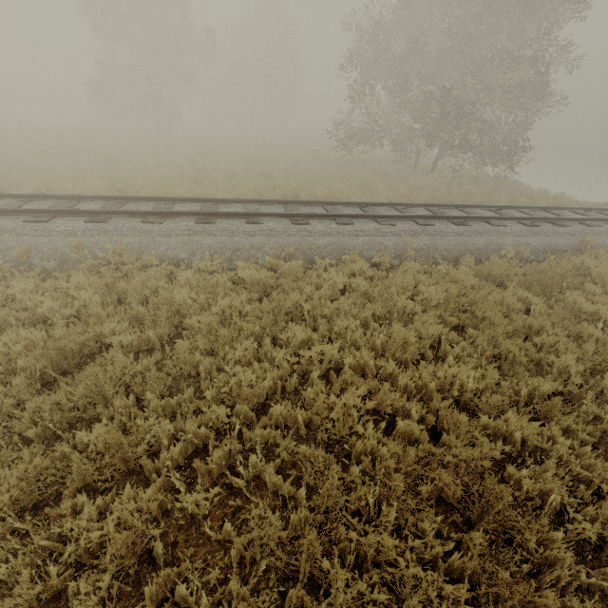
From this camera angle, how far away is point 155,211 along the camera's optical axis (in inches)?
336

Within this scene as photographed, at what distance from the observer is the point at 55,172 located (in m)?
13.4

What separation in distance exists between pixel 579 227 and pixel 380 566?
13529 mm

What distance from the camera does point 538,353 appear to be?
5.34 metres

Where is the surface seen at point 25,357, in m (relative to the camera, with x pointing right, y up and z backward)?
(-3.88, -0.75, -4.23)

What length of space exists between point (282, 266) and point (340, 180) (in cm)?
1265

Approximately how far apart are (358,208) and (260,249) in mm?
5078

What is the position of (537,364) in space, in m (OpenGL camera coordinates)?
(4.11, -1.06, -5.36)

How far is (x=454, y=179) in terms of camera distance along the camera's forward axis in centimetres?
1905

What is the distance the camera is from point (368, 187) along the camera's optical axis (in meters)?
15.2

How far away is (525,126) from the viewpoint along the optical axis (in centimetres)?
1897

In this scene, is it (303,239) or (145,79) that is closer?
(303,239)

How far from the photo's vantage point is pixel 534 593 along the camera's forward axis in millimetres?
2568

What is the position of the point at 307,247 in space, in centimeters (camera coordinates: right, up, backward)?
(9, 151, -810)

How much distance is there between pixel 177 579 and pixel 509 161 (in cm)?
2374

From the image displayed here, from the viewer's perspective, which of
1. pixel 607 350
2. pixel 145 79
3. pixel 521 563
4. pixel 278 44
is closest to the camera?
pixel 521 563

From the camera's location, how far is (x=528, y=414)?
14.6 ft

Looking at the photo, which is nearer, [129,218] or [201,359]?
[201,359]

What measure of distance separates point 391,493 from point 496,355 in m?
3.80

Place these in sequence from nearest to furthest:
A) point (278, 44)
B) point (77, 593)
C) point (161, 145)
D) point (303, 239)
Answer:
point (77, 593) < point (303, 239) < point (161, 145) < point (278, 44)

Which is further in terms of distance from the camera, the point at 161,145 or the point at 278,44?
the point at 278,44

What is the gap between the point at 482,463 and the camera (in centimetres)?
324
